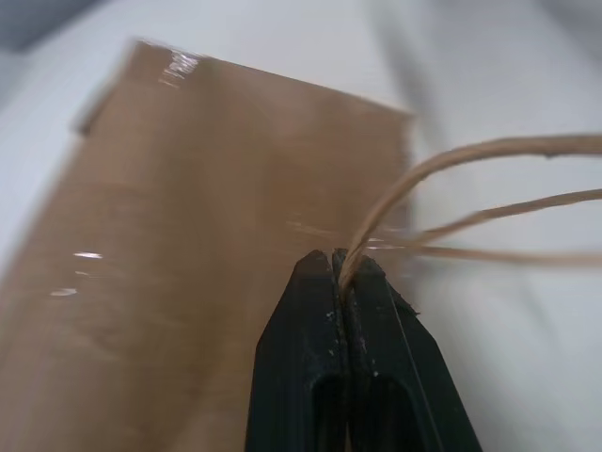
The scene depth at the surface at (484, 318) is 14.5 cm.
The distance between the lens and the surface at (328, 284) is 7.3 cm.
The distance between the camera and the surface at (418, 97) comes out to 21.5 cm.
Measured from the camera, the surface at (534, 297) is 14.1 cm away.
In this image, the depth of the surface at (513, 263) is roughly 14.8 cm.
